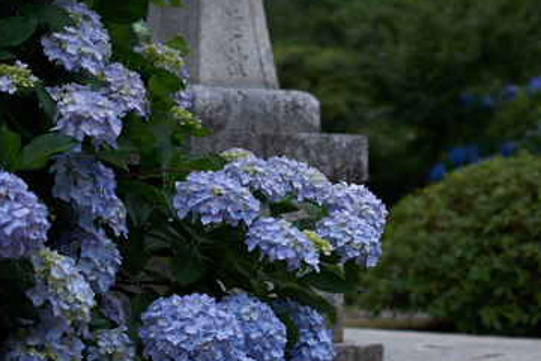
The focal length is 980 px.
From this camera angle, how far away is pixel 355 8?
15820 mm

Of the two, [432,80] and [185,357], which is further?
[432,80]

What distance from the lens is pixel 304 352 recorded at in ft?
7.20

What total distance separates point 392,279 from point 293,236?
473 centimetres

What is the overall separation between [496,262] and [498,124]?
249 inches

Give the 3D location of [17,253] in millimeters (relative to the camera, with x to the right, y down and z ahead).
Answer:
(-415, 118, 1663)

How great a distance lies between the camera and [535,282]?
611 cm

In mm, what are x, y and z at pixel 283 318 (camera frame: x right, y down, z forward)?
(30, 304, 2207)

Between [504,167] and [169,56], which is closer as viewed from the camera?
[169,56]

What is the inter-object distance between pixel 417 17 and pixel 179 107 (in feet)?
36.1

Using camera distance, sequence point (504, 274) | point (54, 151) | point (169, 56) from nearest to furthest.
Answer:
point (54, 151) < point (169, 56) < point (504, 274)

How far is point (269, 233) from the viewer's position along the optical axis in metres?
2.02

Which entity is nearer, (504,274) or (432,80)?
(504,274)

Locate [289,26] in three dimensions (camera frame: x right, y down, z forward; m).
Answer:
(0.35, -2.92, 18.53)

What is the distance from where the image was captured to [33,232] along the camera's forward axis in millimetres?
1656

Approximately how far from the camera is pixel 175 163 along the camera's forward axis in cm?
220

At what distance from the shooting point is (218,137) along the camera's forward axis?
10.7 ft

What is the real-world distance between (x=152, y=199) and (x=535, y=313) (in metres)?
4.45

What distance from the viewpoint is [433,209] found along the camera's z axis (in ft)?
22.2

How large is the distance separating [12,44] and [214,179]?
478 millimetres

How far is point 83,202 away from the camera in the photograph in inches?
76.3

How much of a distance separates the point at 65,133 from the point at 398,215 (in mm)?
5479

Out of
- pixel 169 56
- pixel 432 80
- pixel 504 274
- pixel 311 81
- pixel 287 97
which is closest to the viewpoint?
pixel 169 56
